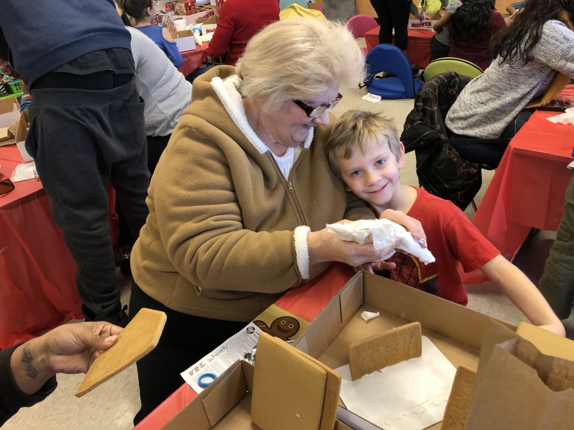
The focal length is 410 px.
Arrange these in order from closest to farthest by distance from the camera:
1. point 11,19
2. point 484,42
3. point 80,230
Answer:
point 11,19
point 80,230
point 484,42

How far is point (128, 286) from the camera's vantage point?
2656 mm

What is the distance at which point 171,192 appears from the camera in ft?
3.48

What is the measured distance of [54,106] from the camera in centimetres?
165

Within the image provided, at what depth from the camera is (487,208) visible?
2184 millimetres

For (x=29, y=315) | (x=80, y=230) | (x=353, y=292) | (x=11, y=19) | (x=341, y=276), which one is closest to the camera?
(x=353, y=292)

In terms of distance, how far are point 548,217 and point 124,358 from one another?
82.1 inches

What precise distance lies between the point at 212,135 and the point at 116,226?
1.87 meters

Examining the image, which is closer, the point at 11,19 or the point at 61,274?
the point at 11,19

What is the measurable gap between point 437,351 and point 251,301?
1.73 feet

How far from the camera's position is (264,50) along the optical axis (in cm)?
108

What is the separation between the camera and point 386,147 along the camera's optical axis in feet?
4.14

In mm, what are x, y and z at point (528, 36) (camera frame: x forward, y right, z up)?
(2256, 1342, 996)

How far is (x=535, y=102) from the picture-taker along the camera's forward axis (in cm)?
243

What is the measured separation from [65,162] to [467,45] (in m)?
3.85

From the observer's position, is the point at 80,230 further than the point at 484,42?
No

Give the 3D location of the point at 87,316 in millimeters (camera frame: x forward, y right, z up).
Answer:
(2188, -1075, -548)

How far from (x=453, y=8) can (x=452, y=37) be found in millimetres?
424

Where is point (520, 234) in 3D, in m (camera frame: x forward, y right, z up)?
(2.20, 1.27, -0.11)

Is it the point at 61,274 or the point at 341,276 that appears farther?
the point at 61,274

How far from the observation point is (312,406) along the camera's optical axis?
26.5 inches

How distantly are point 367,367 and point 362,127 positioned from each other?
70 centimetres

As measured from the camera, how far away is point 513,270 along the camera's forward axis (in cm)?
112
